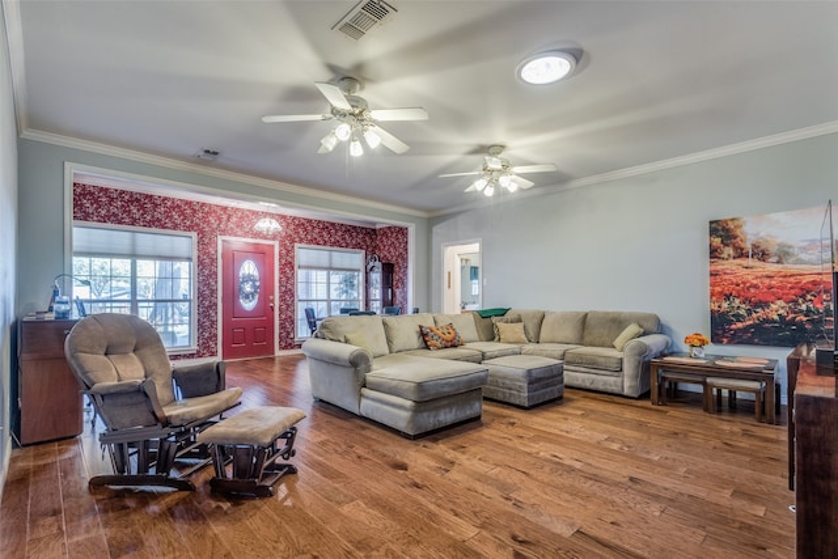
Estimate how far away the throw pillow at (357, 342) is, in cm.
386.1
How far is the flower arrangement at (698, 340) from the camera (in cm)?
392.0
